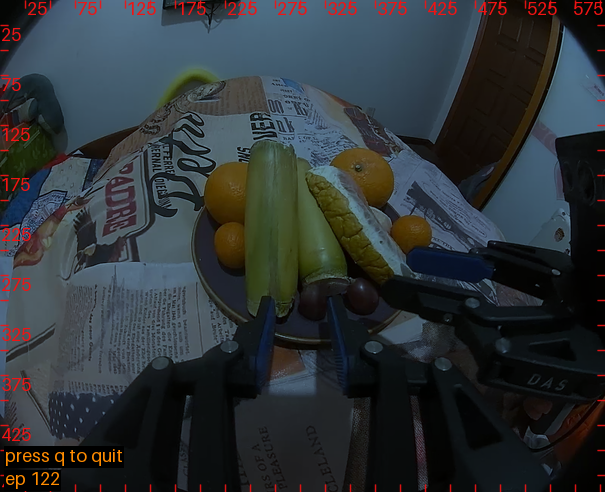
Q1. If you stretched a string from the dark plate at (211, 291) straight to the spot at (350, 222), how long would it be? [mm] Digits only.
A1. 102

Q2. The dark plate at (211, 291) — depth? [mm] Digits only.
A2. 142

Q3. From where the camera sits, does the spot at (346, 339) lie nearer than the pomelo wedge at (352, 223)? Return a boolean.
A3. True

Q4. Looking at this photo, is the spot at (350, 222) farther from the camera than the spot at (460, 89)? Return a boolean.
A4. False

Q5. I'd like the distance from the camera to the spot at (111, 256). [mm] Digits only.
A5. 145

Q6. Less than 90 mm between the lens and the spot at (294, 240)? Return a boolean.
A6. False

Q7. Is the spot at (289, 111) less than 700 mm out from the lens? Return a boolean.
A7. True

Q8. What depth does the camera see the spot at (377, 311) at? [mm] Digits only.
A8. 156

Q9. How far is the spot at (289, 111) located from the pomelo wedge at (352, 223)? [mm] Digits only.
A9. 388

